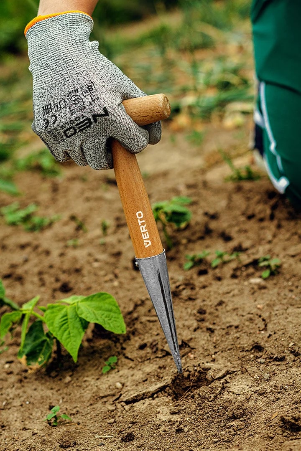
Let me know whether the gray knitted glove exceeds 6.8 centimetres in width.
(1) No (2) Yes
(2)

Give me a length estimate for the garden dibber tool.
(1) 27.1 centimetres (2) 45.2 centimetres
(1)

